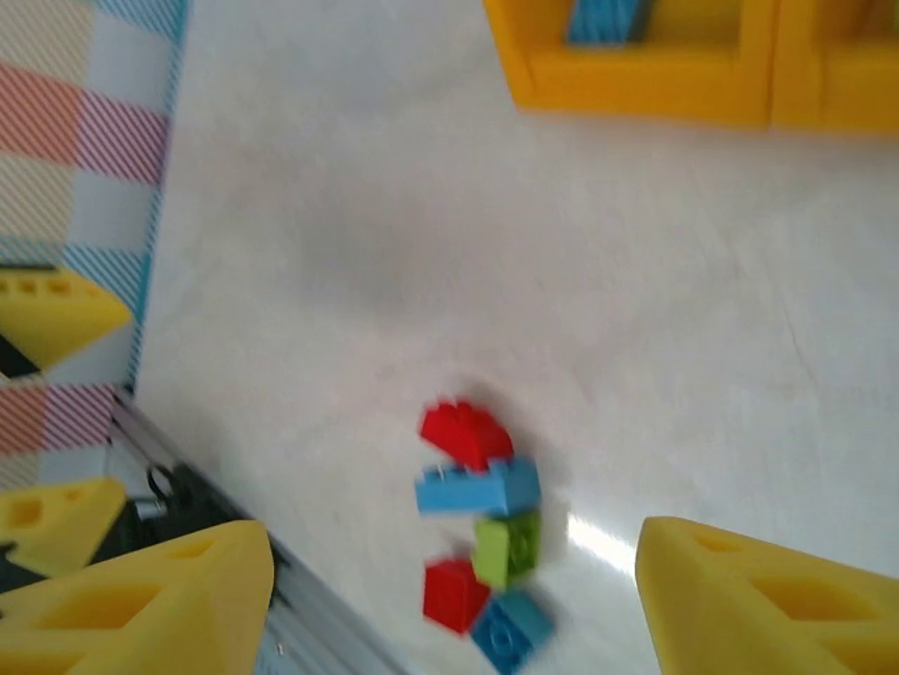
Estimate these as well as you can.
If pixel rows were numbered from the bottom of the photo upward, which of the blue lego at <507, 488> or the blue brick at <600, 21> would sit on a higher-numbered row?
The blue brick
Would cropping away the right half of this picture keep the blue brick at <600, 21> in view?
No
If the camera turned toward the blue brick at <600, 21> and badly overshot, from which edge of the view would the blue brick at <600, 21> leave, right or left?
Left
